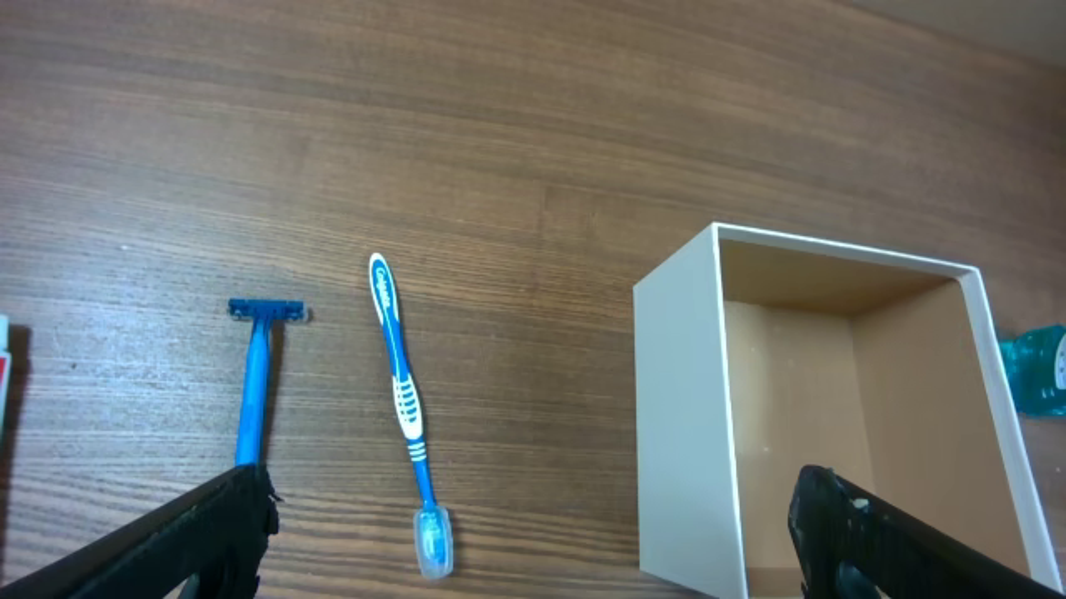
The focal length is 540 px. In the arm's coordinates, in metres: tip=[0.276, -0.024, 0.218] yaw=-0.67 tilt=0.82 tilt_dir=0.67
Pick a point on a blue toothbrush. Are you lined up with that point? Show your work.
Blue toothbrush: at (430, 516)
Going straight down, the gripper lands at: (435, 492)
Offset right in the picture: about -0.003 m
Offset up in the picture: about -0.012 m
Picture right, in the arm's axes = (cos(yaw), sin(yaw)) = (cos(-0.67), sin(-0.67)) = (0.784, -0.621)
Picture up, in the arm's axes = (-sin(yaw), cos(yaw)) = (0.621, 0.784)
Move = offset right * picture right + offset up * picture up = -0.003 * (0.784, -0.621) + (-0.012) * (0.621, 0.784) = (-0.010, -0.008) m
New position = tip + move = (0.276, -0.024) + (-0.010, -0.008) = (0.266, -0.032) m
Length of the move = sqrt((-0.010)^2 + (-0.008)^2) = 0.013 m
Lined up (within 0.02 m)? 0.013 < 0.02, so yes
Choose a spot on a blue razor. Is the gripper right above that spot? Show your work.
Blue razor: at (260, 310)
Going straight down, the gripper lands at: (435, 492)
Offset right in the picture: about -0.106 m
Offset up in the picture: about 0.096 m
Picture right, in the arm's axes = (cos(yaw), sin(yaw)) = (cos(-0.67), sin(-0.67)) = (0.784, -0.621)
Picture up, in the arm's axes = (-sin(yaw), cos(yaw)) = (0.621, 0.784)
Move = offset right * picture right + offset up * picture up = -0.106 * (0.784, -0.621) + 0.096 * (0.621, 0.784) = (-0.023, 0.141) m
New position = tip + move = (0.276, -0.024) + (-0.023, 0.141) = (0.253, 0.117) m
Length of the move = sqrt((-0.023)^2 + 0.141^2) = 0.143 m
Lined up (within 0.02 m)? 0.143 >= 0.02, so no
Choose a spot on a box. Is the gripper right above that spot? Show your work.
Box: at (820, 363)
Going straight down, the gripper lands at: (435, 492)
Offset right in the picture: about 0.276 m
Offset up in the picture: about 0.091 m
Picture right, in the arm's axes = (cos(yaw), sin(yaw)) = (cos(-0.67), sin(-0.67)) = (0.784, -0.621)
Picture up, in the arm's axes = (-sin(yaw), cos(yaw)) = (0.621, 0.784)
Move = offset right * picture right + offset up * picture up = 0.276 * (0.784, -0.621) + 0.091 * (0.621, 0.784) = (0.273, -0.100) m
New position = tip + move = (0.276, -0.024) + (0.273, -0.100) = (0.549, -0.124) m
Length of the move = sqrt(0.273^2 + (-0.100)^2) = 0.291 m
Lined up (within 0.02 m)? 0.291 >= 0.02, so no
